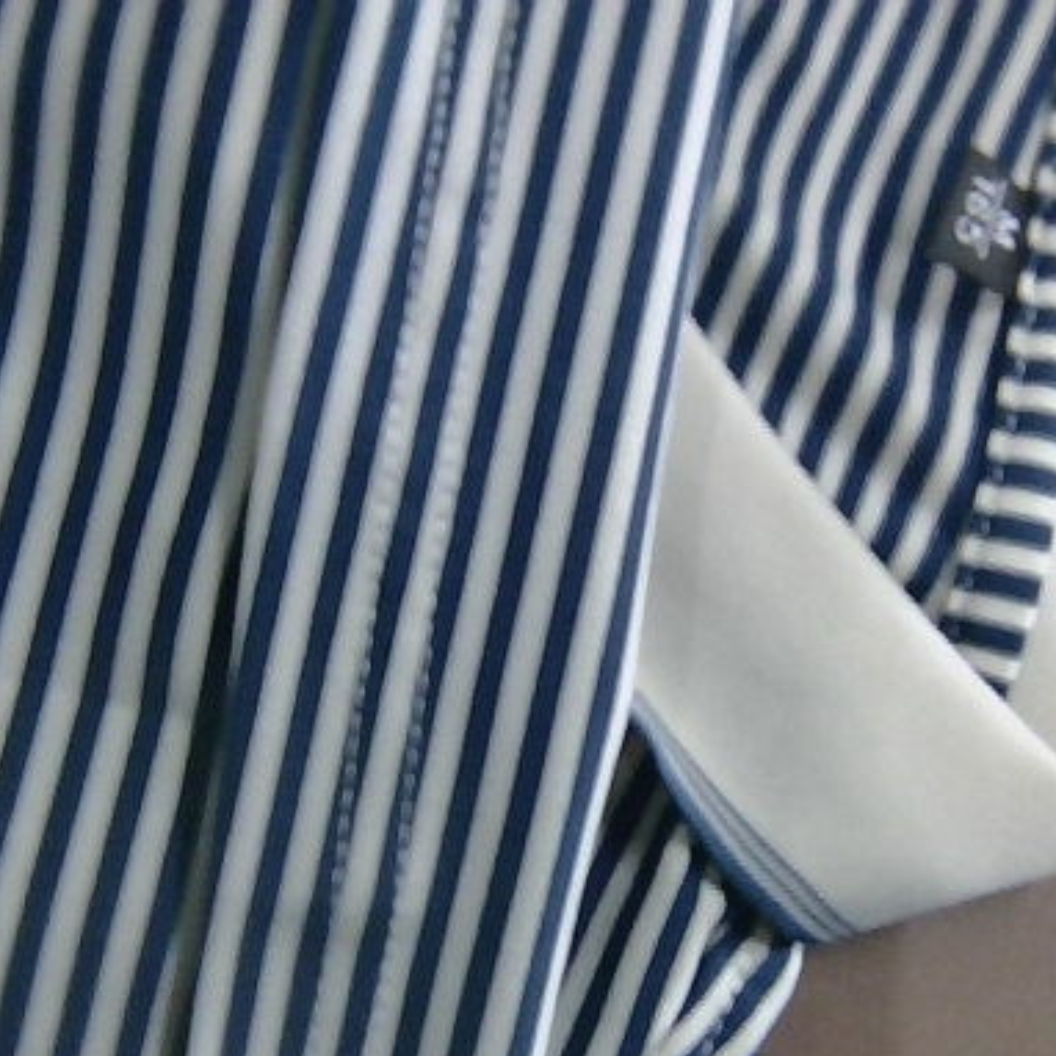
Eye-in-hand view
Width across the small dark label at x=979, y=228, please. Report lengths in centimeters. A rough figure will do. 1 cm
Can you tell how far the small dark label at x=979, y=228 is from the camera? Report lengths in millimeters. 155 mm
